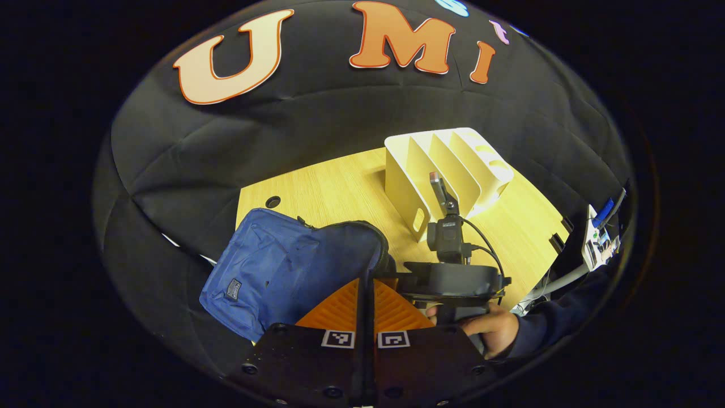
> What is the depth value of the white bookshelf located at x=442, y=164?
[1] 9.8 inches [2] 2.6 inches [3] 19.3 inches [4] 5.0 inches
3
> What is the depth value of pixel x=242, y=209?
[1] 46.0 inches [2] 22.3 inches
2
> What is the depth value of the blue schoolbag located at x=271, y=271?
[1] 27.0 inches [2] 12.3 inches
2
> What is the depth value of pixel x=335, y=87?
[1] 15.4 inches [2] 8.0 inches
1
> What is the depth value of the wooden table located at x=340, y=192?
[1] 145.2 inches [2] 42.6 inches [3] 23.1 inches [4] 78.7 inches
3
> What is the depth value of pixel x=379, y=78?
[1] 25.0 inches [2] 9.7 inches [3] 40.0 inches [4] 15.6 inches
4
